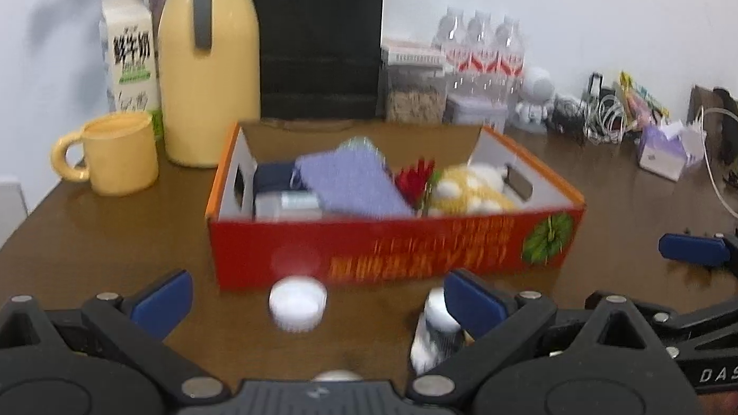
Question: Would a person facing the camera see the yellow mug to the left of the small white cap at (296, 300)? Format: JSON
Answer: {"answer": "no"}

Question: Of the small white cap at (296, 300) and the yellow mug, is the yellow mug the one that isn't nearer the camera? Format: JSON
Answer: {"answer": "yes"}

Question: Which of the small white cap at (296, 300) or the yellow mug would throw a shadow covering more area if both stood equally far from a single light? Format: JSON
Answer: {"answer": "the yellow mug"}

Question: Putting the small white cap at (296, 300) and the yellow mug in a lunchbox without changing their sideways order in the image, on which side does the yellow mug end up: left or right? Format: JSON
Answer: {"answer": "left"}

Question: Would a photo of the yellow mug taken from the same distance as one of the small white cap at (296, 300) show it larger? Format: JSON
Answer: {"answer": "yes"}

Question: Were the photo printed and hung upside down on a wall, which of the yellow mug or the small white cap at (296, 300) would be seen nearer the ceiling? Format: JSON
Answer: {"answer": "the small white cap"}

